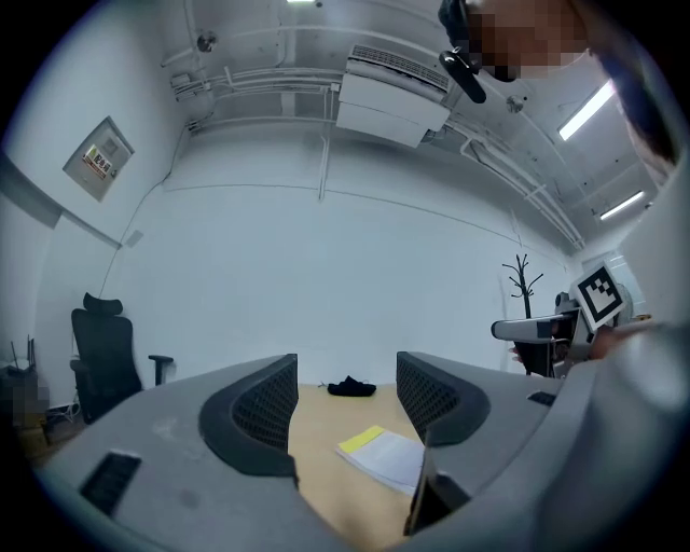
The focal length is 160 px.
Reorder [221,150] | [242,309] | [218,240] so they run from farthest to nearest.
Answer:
[221,150]
[218,240]
[242,309]

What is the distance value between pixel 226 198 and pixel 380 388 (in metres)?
1.72

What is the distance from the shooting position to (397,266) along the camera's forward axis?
3.679 ft

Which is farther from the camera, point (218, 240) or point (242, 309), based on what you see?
point (218, 240)

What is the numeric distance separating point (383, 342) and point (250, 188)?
1.51m

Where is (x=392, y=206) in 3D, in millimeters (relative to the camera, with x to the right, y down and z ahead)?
(369, -577, 1275)

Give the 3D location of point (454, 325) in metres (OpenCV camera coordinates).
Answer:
(0.798, 0.376, 1.078)

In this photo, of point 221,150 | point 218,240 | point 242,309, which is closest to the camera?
point 242,309

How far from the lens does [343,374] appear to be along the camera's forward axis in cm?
87.3

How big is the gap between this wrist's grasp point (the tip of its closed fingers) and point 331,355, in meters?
0.89

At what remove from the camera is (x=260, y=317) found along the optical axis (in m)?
0.88

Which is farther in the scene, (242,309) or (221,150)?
(221,150)

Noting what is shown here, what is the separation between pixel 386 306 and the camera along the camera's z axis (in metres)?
1.03

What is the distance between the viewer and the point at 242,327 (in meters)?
0.85

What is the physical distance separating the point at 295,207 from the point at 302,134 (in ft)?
3.41

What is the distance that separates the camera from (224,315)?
0.84 m

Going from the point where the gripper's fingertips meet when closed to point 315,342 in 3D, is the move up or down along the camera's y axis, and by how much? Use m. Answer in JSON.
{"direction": "down", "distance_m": 0.338}

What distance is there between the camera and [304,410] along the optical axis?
53.3 centimetres

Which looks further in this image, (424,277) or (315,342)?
(424,277)

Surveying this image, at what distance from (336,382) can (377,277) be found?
0.70 m

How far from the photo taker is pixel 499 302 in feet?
4.03

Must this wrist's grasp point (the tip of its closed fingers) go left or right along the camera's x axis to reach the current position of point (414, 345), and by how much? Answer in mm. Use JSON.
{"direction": "right", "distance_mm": 428}

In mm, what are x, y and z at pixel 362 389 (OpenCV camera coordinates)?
(73, 599, 747)

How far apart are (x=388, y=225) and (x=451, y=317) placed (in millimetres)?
848

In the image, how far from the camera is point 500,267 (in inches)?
53.18

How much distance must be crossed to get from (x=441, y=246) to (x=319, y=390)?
1.36 meters

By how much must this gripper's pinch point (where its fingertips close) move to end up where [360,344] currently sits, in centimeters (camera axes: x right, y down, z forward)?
(6.4, 36.5, 82.9)
